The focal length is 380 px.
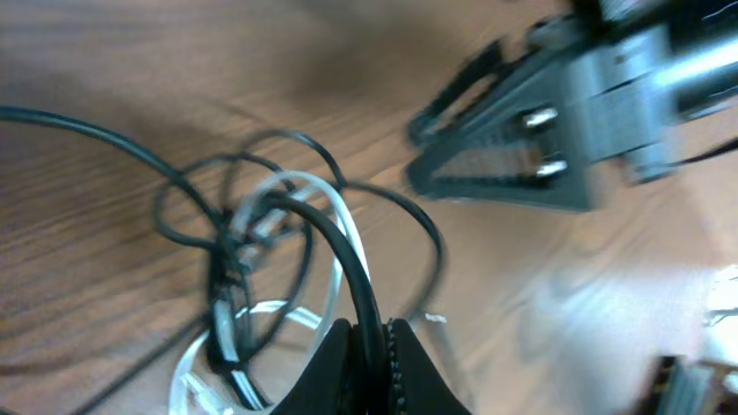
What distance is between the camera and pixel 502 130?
0.150 m

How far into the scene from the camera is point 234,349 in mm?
245

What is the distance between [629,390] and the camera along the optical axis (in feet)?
1.471

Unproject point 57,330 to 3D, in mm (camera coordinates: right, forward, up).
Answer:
(-174, 205, -68)

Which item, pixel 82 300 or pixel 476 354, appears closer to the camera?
pixel 82 300

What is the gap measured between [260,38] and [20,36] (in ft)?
0.515

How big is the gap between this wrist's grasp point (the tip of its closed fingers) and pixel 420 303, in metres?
0.245

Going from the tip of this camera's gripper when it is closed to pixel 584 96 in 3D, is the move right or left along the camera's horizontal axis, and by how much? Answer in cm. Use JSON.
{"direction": "right", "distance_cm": 7.7}

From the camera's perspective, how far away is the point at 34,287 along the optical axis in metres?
0.205

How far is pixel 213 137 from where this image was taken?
278mm

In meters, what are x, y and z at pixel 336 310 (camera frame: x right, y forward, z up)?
(-0.027, 0.289, -0.079)

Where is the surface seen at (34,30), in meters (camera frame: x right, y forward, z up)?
(-0.216, 0.237, 0.113)

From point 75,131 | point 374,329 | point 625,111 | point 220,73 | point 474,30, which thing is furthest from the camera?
point 474,30

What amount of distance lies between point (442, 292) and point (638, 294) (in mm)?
354

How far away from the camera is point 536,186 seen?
0.157 meters

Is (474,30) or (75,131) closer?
(75,131)

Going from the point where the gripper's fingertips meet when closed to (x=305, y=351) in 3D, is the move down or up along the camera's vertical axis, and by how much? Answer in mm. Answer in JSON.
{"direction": "down", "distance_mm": 70}

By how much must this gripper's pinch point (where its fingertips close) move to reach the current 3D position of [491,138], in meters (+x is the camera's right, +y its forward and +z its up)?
(0.050, 0.058, 0.062)

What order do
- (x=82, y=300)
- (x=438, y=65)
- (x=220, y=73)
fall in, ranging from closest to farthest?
(x=82, y=300) < (x=220, y=73) < (x=438, y=65)

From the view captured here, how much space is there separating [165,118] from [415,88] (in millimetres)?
246

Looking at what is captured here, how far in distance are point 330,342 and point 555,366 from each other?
40.4 centimetres

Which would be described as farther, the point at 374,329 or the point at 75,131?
the point at 75,131

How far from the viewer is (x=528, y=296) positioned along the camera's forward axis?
1.324 ft

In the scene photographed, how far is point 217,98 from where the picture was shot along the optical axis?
28.7 centimetres

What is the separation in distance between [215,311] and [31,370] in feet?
0.303

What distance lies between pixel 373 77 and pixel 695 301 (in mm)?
636

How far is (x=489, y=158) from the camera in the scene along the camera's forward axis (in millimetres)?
159
